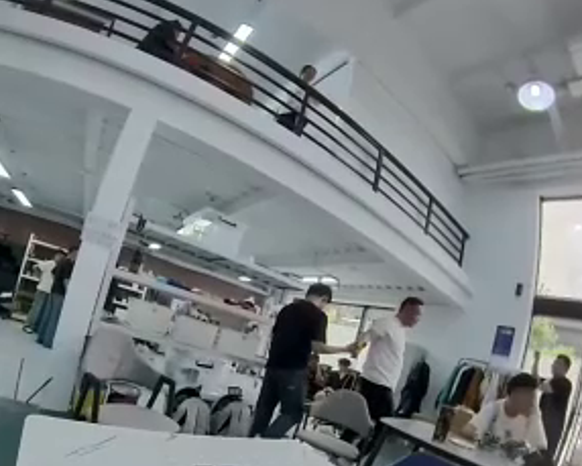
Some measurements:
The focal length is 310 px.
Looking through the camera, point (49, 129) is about 2.65 m away.
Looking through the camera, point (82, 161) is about 3.31 m away.
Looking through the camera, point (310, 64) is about 4.55 m away.
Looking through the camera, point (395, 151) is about 4.32 m away.
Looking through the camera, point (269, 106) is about 3.22 m away.
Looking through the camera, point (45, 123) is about 2.54 m away.
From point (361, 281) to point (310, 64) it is 3.50 m.
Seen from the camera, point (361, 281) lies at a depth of 5.40 m.
